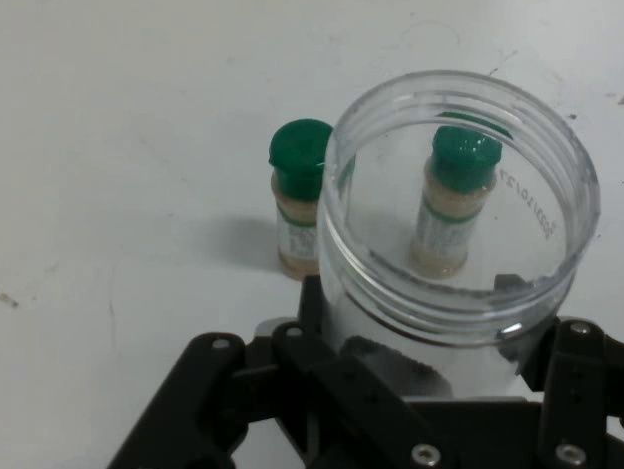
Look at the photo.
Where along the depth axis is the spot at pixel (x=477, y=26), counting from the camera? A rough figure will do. 0.51 m
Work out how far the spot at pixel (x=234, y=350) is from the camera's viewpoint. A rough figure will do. 0.14 m
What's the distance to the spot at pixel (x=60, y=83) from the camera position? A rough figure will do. 0.47 m
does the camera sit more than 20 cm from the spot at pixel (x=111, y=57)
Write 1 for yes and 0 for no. 1
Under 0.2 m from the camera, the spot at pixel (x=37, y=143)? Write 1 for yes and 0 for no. 0
